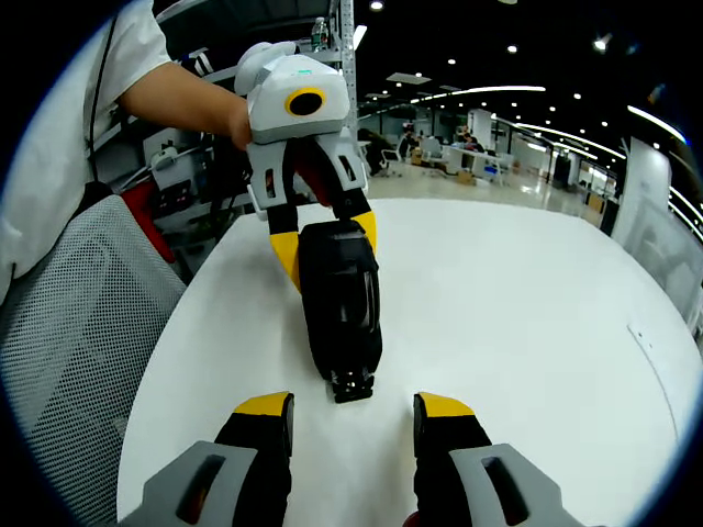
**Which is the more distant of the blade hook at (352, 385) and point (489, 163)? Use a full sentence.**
Of the blade hook at (352, 385) and point (489, 163), the one with the larger depth is point (489, 163).

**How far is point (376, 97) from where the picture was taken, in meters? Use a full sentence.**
From the viewpoint of this photo, point (376, 97) is 4.39 meters away.

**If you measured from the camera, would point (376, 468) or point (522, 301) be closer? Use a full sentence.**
Between point (376, 468) and point (522, 301), the one that comes first in depth is point (376, 468).

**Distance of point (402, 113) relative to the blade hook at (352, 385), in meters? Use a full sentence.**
The actual distance between the blade hook at (352, 385) and point (402, 113) is close to 6.23 meters.

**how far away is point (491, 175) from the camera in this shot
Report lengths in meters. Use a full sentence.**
Point (491, 175) is at a depth of 3.75 meters.

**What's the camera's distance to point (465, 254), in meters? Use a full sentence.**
Point (465, 254) has a depth from the camera of 0.31 meters.

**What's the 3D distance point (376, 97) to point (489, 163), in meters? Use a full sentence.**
From point (376, 97) to point (489, 163) it is 3.11 meters.

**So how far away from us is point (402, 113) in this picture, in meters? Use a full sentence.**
The image puts point (402, 113) at a depth of 4.62 meters.

